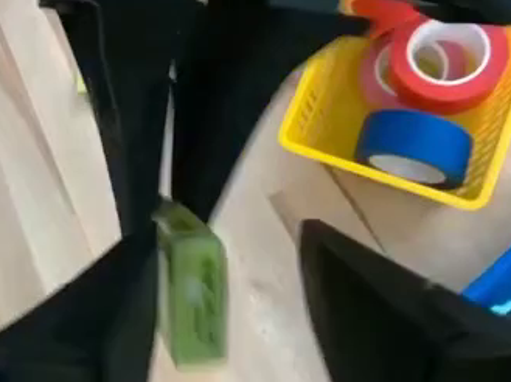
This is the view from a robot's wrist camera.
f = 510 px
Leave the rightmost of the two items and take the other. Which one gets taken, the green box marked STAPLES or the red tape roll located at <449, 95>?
The green box marked STAPLES
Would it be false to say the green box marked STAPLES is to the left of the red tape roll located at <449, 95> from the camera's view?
No
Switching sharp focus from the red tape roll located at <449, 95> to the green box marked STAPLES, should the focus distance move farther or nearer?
Nearer
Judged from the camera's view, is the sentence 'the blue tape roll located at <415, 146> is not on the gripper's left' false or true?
True
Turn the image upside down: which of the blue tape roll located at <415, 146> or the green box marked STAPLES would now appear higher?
The green box marked STAPLES
